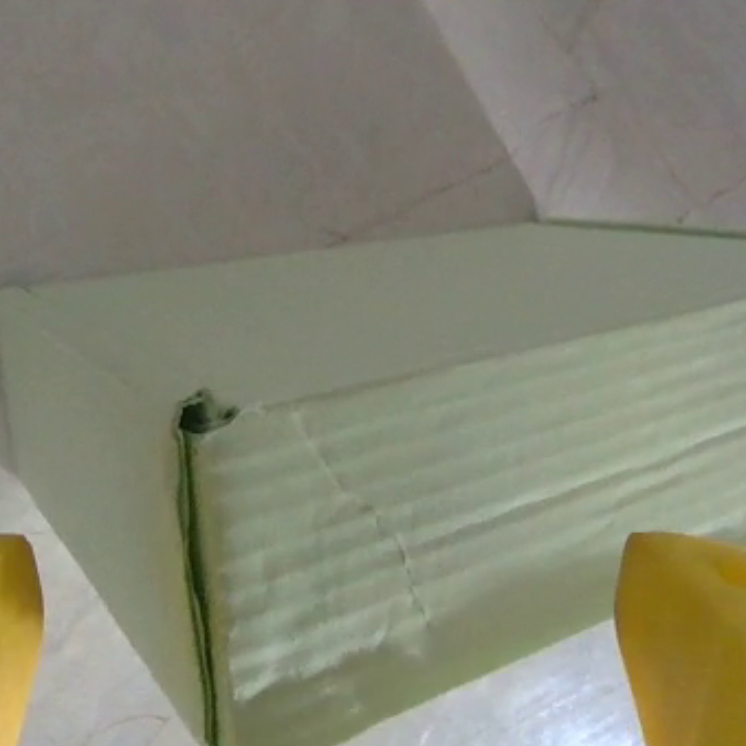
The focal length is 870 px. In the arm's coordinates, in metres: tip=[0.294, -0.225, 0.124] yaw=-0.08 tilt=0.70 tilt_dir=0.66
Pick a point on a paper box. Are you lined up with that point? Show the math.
Paper box: at (348, 476)
Where the gripper would land if lowered vertically: (312, 572)
Gap right in the image ≈ 0.004 m
Gap up in the image ≈ 0.010 m
Image right, in the arm's axes = (cos(yaw), sin(yaw)) = (cos(-0.08), sin(-0.08)) = (0.997, -0.080)
Image up, in the arm's axes = (-sin(yaw), cos(yaw)) = (0.080, 0.997)
Move = gap right × image right + gap up × image up = 0.004 × (0.997, -0.080) + 0.010 × (0.080, 0.997) = (0.005, 0.010) m
Goal = tip + move = (0.294, -0.225) + (0.005, 0.010) = (0.299, -0.215) m
Distance to move = √(0.005² + 0.010²) = 0.011 m
Lined up (within 0.02 m)? 0.011 < 0.02, so yes
